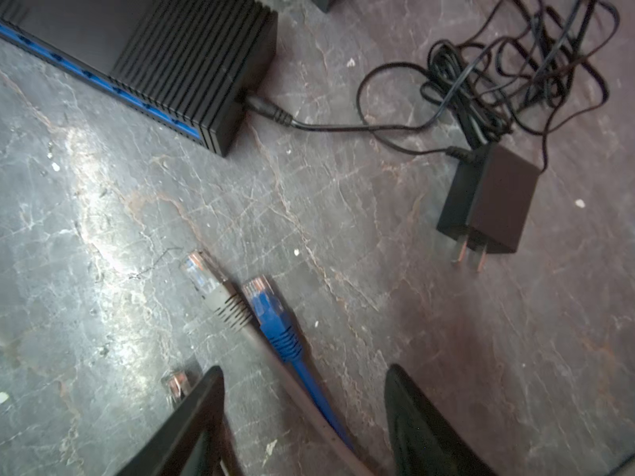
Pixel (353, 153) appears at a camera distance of 6.4 inches.
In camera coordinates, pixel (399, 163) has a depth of 6.6 inches.
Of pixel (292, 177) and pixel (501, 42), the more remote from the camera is pixel (501, 42).
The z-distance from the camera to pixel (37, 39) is 4.1 inches.
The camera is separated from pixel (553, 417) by 7.2 inches.
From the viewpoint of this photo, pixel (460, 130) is 7.1 inches away.
